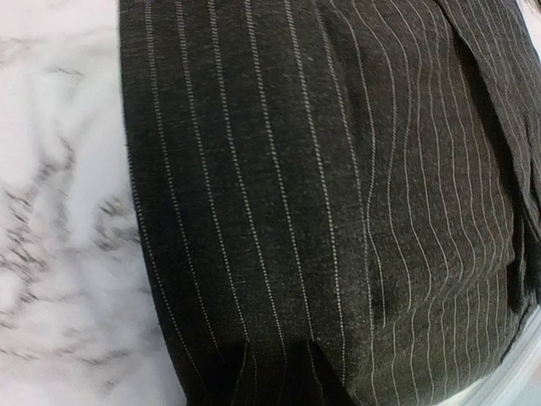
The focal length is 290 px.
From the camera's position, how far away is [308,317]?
92mm

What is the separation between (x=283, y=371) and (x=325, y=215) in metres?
0.058

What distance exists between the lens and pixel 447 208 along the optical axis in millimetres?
119

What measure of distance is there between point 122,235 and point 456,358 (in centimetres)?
18.2

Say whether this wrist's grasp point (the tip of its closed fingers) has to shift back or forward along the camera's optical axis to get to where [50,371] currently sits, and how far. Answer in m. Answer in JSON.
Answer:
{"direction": "back", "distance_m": 0.022}

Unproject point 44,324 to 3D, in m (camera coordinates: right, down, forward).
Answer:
(-0.081, 0.040, 0.071)

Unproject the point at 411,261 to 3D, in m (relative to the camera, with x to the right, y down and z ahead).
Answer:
(0.058, 0.023, 0.112)

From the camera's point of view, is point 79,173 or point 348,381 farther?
point 348,381

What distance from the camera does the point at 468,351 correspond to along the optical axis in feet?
0.440

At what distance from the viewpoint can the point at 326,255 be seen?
0.305 feet

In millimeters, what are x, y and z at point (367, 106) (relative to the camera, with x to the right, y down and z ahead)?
(35, -39, 102)

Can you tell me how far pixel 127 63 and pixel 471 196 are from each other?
16.3cm

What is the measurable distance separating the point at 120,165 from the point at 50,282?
47mm

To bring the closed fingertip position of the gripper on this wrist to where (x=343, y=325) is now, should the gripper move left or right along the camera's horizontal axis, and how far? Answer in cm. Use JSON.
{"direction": "right", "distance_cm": 2.4}

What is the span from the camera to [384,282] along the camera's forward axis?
108 millimetres

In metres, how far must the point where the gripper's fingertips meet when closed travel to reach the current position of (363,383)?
0.051

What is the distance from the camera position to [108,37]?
75mm

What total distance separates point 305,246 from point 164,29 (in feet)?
0.282

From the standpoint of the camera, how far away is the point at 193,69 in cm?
8.0

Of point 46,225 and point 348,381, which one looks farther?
point 348,381

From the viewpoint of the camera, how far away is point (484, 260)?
12.7 centimetres

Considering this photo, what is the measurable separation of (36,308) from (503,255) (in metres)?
0.230

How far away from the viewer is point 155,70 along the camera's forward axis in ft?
0.255

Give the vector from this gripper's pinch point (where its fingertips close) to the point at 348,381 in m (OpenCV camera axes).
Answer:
(0.030, 0.020, 0.010)
